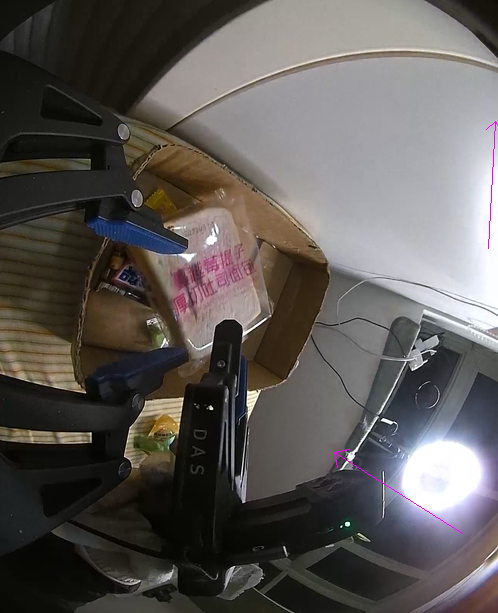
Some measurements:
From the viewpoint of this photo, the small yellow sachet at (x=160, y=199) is 16.3 centimetres away.
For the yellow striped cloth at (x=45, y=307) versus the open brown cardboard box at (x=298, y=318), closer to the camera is the yellow striped cloth.
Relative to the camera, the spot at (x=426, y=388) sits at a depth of 139.9 centimetres.
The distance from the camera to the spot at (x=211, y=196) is 16.2 centimetres.
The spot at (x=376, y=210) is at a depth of 19.2 centimetres.
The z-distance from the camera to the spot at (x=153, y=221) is 8.8 centimetres.
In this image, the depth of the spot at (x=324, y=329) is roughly 66.6 centimetres.
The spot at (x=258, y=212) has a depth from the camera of 19.8 centimetres.
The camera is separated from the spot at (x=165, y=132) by 15.1 centimetres.
